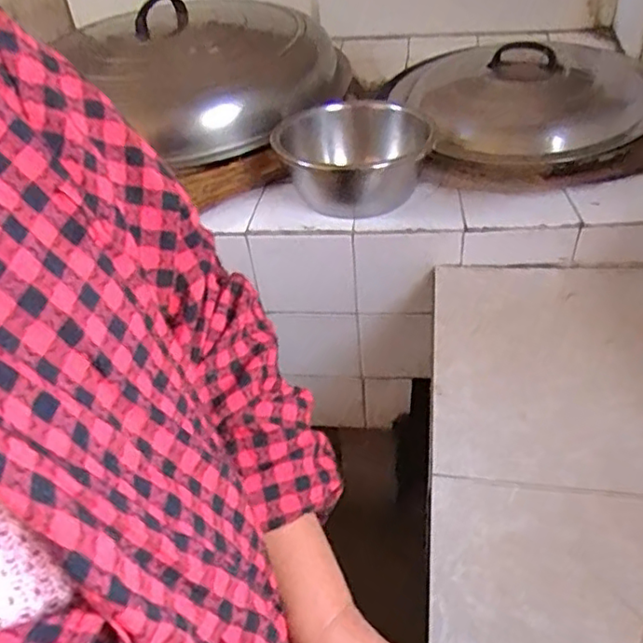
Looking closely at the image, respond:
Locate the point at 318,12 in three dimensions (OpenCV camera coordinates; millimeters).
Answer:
(-7, -667, 1355)

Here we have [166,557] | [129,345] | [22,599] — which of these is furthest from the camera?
[129,345]

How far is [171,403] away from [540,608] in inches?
16.61

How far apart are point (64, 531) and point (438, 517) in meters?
0.47

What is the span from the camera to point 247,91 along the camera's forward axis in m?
1.06

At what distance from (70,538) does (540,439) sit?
1.865ft

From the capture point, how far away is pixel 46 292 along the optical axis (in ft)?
0.73

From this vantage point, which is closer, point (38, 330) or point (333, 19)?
point (38, 330)

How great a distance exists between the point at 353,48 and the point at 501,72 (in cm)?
42.7

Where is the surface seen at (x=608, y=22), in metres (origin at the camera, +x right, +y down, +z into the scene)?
(0.594, -0.617, 1.296)

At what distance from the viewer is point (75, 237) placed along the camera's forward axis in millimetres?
241

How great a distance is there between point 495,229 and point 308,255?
266 mm

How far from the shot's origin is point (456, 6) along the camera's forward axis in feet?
4.55

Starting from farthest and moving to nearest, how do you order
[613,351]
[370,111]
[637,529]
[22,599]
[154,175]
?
[370,111], [613,351], [637,529], [154,175], [22,599]

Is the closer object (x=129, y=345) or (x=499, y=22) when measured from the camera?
(x=129, y=345)

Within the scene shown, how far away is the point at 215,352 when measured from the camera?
1.173ft

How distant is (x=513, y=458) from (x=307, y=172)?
1.515 feet

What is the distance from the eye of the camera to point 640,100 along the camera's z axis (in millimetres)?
985

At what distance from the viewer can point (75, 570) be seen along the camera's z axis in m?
0.22

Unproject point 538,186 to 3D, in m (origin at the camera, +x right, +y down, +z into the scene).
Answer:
(0.311, -0.193, 0.901)

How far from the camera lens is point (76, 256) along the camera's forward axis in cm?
23.8

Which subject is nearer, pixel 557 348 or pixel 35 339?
pixel 35 339

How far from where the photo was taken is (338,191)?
0.86 metres
